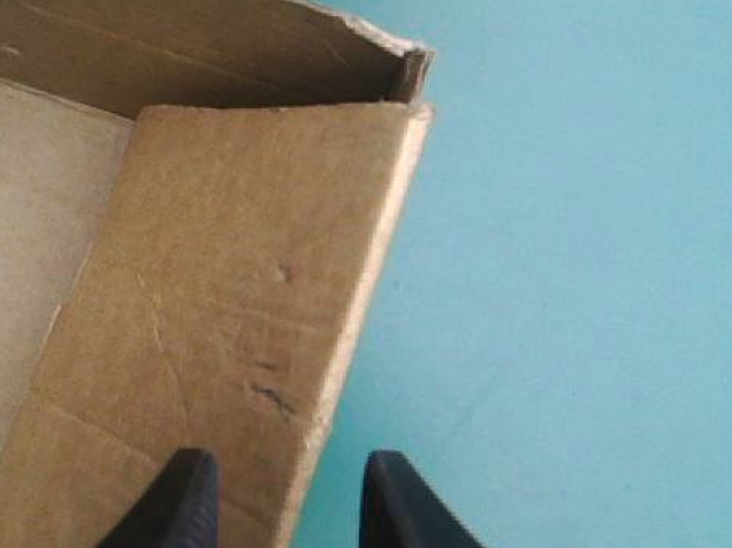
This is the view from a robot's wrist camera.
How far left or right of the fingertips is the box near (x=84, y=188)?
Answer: Measured sideways from the fingers, the position of the box is 6.1 cm to the left.
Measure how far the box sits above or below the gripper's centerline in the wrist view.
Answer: According to the wrist camera, the box sits relative to the claw's center line at 1.9 cm up.
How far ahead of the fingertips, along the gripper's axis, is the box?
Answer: The forward offset of the box from the gripper's fingertips along the gripper's axis is 13.4 cm.
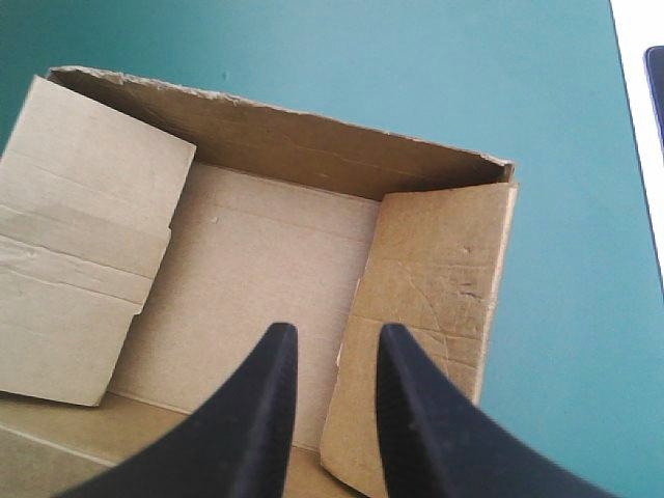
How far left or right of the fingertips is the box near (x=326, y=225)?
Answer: Measured sideways from the fingers, the position of the box near (x=326, y=225) is 0.6 cm to the left.
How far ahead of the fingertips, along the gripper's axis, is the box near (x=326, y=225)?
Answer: The forward offset of the box near (x=326, y=225) from the gripper's fingertips along the gripper's axis is 25.5 cm.
